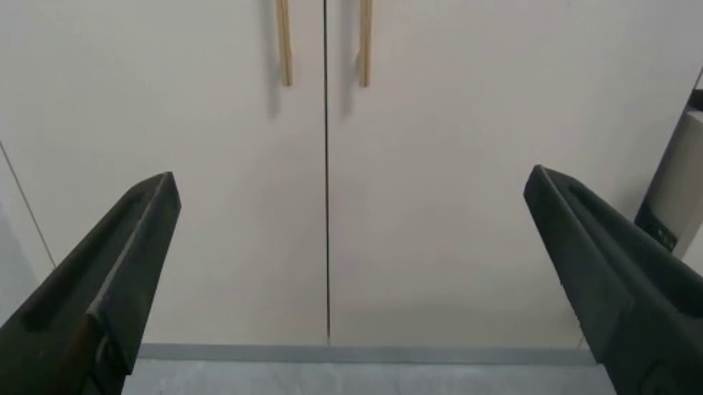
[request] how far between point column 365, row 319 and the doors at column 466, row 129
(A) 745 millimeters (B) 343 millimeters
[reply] B
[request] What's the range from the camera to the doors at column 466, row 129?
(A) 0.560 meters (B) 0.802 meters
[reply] A
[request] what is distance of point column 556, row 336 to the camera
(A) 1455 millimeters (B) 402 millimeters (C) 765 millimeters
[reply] C
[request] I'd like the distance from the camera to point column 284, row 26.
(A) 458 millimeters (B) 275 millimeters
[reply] A
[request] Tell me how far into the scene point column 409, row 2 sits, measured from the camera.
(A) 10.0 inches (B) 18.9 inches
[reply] B
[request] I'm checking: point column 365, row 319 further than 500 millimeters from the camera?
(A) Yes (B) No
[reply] A
